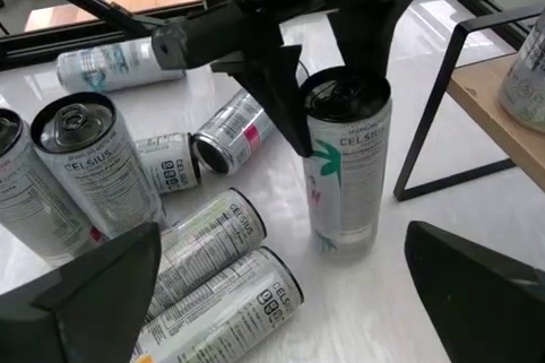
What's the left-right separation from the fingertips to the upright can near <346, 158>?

About 4.9 centimeters to the right, I think.

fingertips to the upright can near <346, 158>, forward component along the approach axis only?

Looks like 11.9 centimeters.

